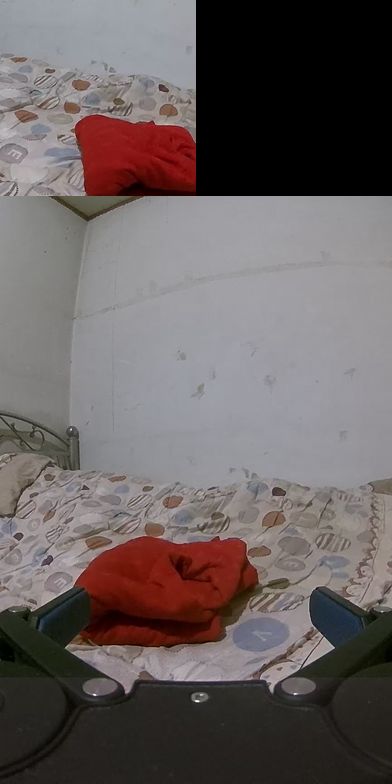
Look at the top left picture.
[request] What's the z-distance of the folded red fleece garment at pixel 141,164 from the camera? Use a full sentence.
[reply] In this image, the depth of the folded red fleece garment at pixel 141,164 is roughly 346 millimeters.
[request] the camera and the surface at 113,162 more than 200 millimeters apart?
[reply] yes
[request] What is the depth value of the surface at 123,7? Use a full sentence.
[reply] The depth of the surface at 123,7 is 1785 millimeters.
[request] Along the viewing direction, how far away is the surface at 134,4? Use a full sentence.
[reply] Measured from the camera, the surface at 134,4 is 1771 millimeters away.
